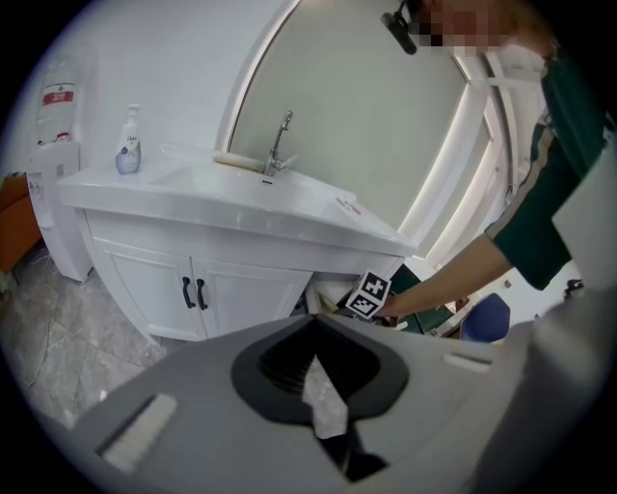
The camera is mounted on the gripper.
- What is the depth value of the faucet seen at <278, 143>?
A. 109.2 centimetres
B. 23.2 centimetres
C. 50.3 centimetres
D. 10.7 centimetres
- C. 50.3 centimetres
- Which is closer: the surface at <196, 315>, the surface at <399, 186>?
A. the surface at <399, 186>
B. the surface at <196, 315>
- B. the surface at <196, 315>
- 70 centimetres: is the surface at <415, 188> farther than that from the camera?
A. Yes
B. No
- A. Yes
- Can you tell how far the surface at <425, 178> is from the camera?
A. 456.8 centimetres
B. 943.8 centimetres
C. 221.1 centimetres
D. 107.0 centimetres
- D. 107.0 centimetres
- quick q: the surface at <368, 278> farther from cam than the surface at <272, 293>?
A. No
B. Yes
- A. No
- In three-dimensional space, how far apart are the faucet seen at <278, 143> and the surface at <399, 186>?
A. 307.9 centimetres
B. 102.2 centimetres
C. 177.4 centimetres
- B. 102.2 centimetres
- Distance from camera to the surface at <231, 254>: does it exceed 15 centimetres?
A. Yes
B. No
- A. Yes
- In three-dimensional space, how far apart are the surface at <231, 254> and the surface at <368, 278>?
A. 14.9 centimetres
B. 29.7 centimetres
- B. 29.7 centimetres
